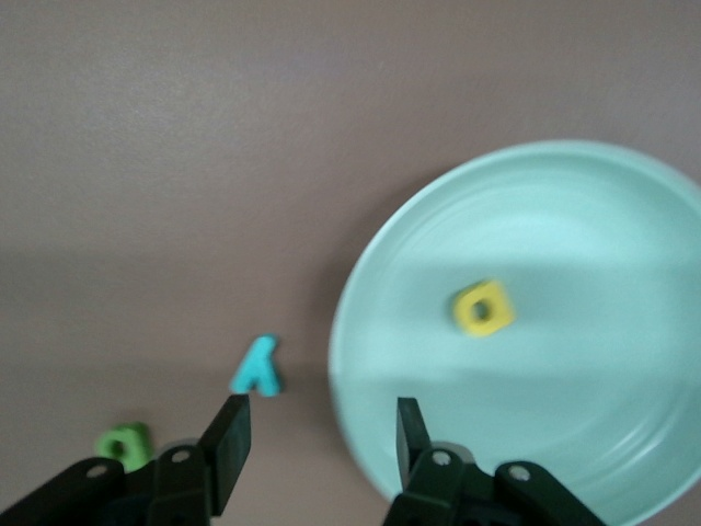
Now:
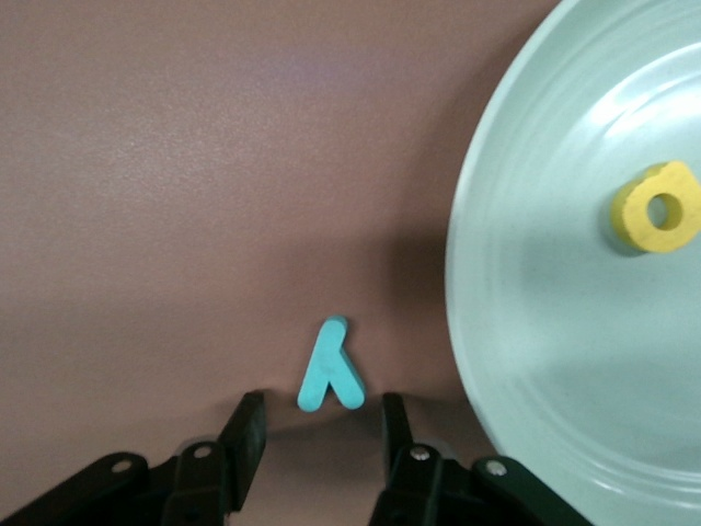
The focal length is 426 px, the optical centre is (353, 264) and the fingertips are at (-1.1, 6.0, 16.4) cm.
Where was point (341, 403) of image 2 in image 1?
[260, 392]
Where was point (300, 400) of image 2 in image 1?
[232, 385]
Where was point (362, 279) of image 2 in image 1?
[290, 313]
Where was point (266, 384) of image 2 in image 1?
[209, 369]
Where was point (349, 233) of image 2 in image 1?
[288, 274]
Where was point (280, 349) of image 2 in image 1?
[225, 349]
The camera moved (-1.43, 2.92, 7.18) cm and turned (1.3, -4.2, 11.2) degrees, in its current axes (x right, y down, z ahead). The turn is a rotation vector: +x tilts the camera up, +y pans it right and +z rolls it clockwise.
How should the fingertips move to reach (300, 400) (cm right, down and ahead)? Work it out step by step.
Match in image 1: (232, 385)
Lens distortion: small
Without the rotation = (232, 385) rotated by (-1.3, 4.2, -11.2) degrees = (290, 412)
Shift in y = 412 − 400 = 12 px
Pixels from centre = 412 − 264 = 148 px
Depth = (focal length × move down − pixels from centre × move ahead) ÷ shift = (426 × 2.92 − 148 × 7.18) ÷ 12 = (1243.92 − 1062.64) ÷ 12 = 181.28 ÷ 12 = 15.1 cm
Right of the camera = (x − centre x) × depth ÷ focal length = (300 − 353) × 15.1 ÷ 426 = -1.9 cm
Down from the camera = (y − centre y) × depth ÷ focal length = (400 − 264) × 15.1 ÷ 426 = 4.8 cm
From the fingertips = (right, down, depth) − fingertips = (-1.9, 4.8, 15.1) − (-1.1, 6.0, 16.4) = (-0.8, -1.2, -1.3) cm
Is that point where the fingertips would close? maybe
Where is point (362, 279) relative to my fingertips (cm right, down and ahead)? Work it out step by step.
Match in image 1: (290, 313)
Lens distortion: small
Without the rotation = (290, 313) rotated by (-1.3, 4.2, -11.2) degrees = (333, 331)
Shift in y = 331 − 279 = 52 px
Pixels from centre = 331 − 264 = 67 px
Depth = (focal length × move down − pixels from centre × move ahead) ÷ shift = (426 × 2.92 − 67 × 7.18) ÷ 52 = (1243.92 − 481.06) ÷ 52 = 762.86 ÷ 52 = 14.7 cm
Right of the camera = (x − centre x) × depth ÷ focal length = (362 − 353) × 14.7 ÷ 426 = 0.3 cm
Down from the camera = (y − centre y) × depth ÷ focal length = (279 − 264) × 14.7 ÷ 426 = 0.5 cm
From the fingertips = (right, down, depth) − fingertips = (0.3, 0.5, 14.7) − (-1.1, 6.0, 16.4) = (1.4, -5.5, -1.7) cm
Is that point where the fingertips would close? no
